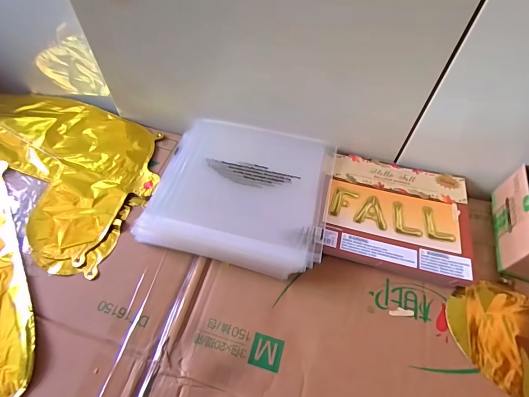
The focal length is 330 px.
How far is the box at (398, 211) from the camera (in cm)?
44.4
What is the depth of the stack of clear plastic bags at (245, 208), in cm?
46.7
